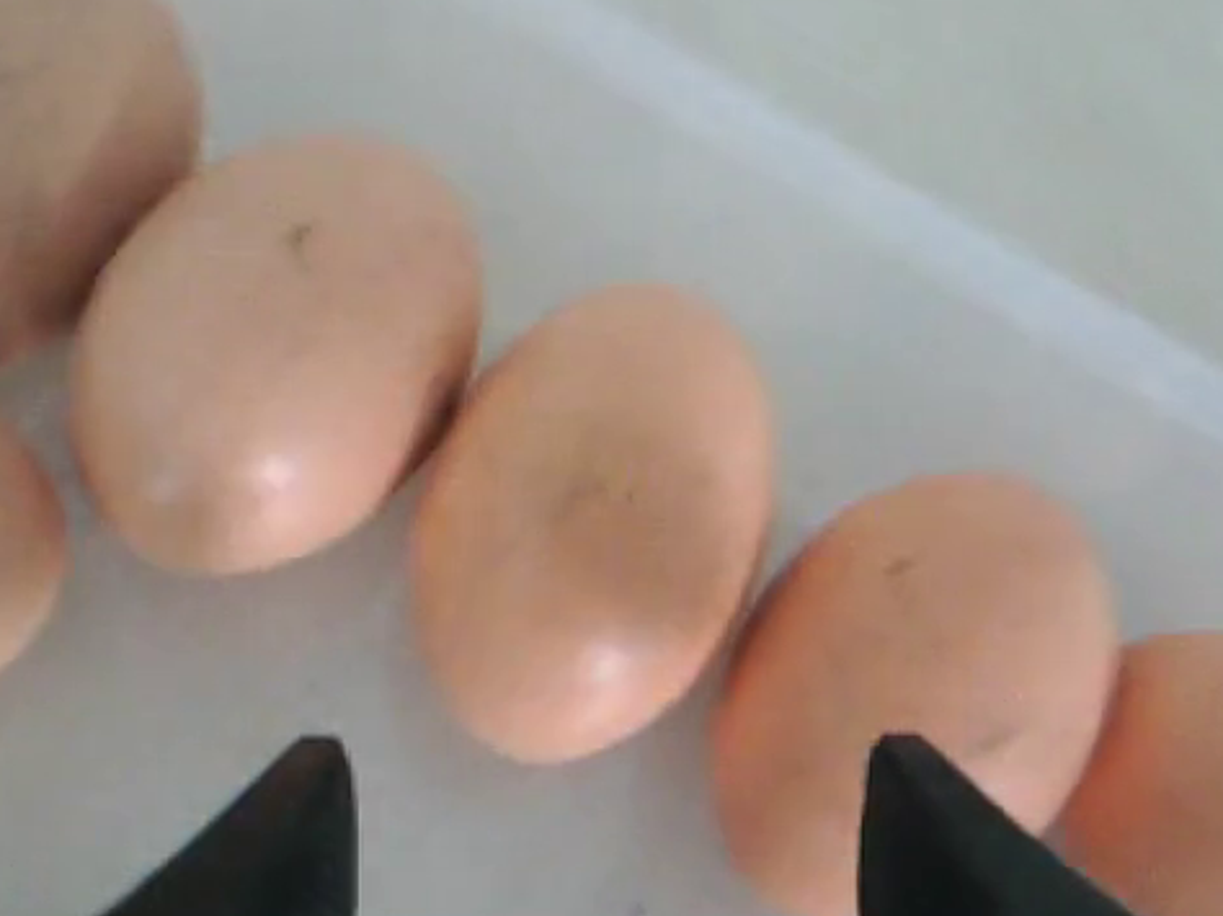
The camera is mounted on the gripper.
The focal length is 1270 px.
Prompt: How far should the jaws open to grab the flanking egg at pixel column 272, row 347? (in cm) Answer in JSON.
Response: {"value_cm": 5.4}

